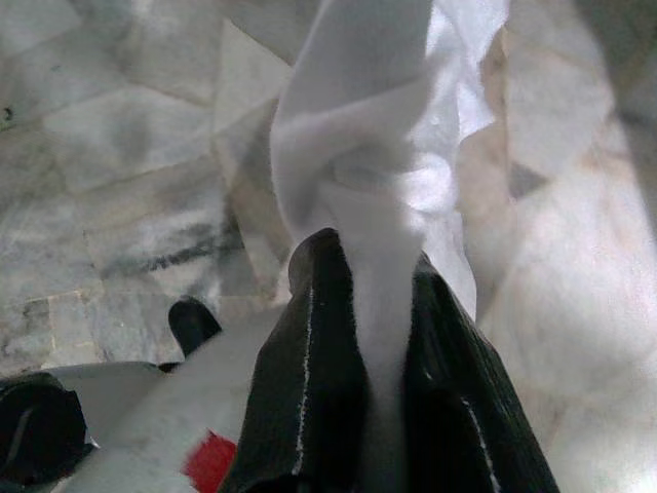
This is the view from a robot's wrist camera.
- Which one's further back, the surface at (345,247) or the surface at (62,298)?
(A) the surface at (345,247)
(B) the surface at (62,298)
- (B) the surface at (62,298)
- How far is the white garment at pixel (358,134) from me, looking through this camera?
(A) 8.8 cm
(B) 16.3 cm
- (A) 8.8 cm
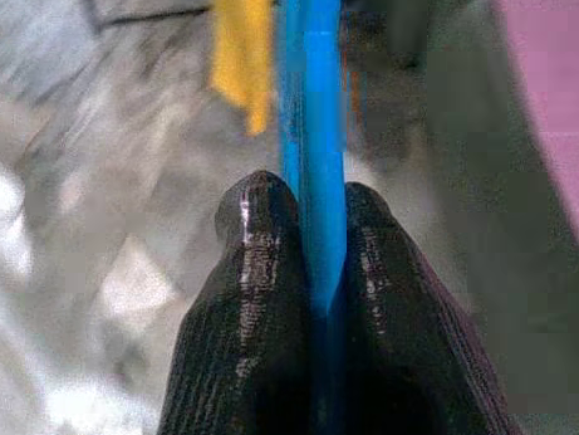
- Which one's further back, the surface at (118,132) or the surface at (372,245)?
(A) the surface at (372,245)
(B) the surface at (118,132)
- (B) the surface at (118,132)
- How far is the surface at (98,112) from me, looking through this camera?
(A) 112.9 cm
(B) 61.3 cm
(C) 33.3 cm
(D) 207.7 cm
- (A) 112.9 cm
